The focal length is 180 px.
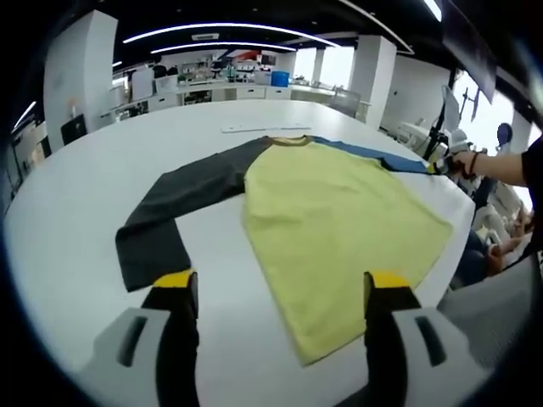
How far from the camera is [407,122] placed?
3.54 meters

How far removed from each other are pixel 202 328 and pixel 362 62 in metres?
5.13

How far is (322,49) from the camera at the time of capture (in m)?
4.74

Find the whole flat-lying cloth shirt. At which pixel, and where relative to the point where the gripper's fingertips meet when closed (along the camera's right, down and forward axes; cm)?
[339,216], offset (8.9, -2.5, 12.2)

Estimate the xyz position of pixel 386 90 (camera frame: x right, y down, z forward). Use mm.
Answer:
(2724, -2765, 3319)

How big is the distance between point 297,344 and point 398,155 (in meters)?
0.64

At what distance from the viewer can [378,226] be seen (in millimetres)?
237

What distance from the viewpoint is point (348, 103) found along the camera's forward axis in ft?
7.90

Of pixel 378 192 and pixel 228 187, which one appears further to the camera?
pixel 378 192

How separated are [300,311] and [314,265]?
0.181 feet

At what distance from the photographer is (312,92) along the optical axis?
2.56 meters

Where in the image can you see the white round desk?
[76, 203]

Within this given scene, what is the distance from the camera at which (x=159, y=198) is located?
22.7 cm

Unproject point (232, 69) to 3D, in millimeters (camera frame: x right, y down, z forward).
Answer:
(-1493, -4175, 4501)

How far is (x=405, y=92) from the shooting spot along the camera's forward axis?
3.30 metres

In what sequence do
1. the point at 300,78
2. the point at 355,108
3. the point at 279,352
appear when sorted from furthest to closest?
the point at 300,78
the point at 355,108
the point at 279,352

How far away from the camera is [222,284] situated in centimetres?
15.5

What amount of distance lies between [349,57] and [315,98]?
331.3cm

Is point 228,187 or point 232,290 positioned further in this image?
point 228,187
